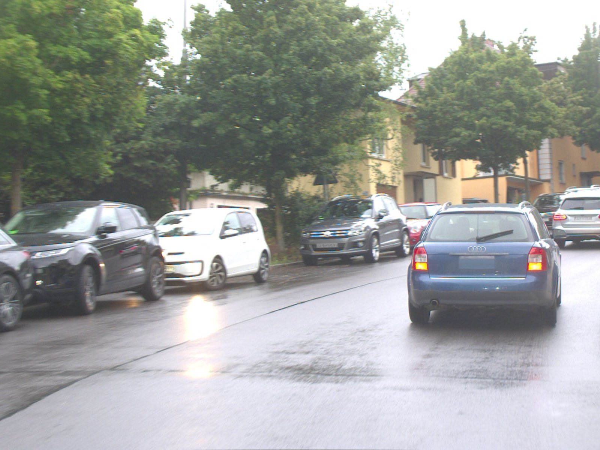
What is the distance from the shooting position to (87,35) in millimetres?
21832

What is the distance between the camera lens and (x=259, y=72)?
31.9 metres

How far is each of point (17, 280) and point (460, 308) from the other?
537cm

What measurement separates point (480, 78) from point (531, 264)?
40190mm

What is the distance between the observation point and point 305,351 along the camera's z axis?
12.7m

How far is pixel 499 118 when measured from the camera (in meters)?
51.7

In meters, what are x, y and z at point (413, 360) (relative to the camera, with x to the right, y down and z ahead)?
(1.07, 1.27, 12.13)

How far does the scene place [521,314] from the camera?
46.4ft

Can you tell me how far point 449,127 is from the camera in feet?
184

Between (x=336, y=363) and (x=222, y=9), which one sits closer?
(x=336, y=363)

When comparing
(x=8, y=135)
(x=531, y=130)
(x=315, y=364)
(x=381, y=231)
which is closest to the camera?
(x=315, y=364)

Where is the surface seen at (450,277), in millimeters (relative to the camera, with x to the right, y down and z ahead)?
(1653, 572, 14123)

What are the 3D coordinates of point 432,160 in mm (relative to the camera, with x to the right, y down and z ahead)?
(6042, -2902, 58527)

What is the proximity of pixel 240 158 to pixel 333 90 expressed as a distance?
4.26 meters

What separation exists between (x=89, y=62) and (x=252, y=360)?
34.9 ft

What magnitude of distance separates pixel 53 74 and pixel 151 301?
402 cm

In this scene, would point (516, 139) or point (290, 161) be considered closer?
point (290, 161)

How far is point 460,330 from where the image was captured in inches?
576

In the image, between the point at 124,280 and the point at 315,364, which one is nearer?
the point at 315,364

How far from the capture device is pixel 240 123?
3156 centimetres

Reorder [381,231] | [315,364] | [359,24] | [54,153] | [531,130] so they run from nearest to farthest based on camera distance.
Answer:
[315,364] → [54,153] → [381,231] → [359,24] → [531,130]

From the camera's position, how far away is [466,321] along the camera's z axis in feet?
50.9

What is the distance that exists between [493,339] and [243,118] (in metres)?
18.3
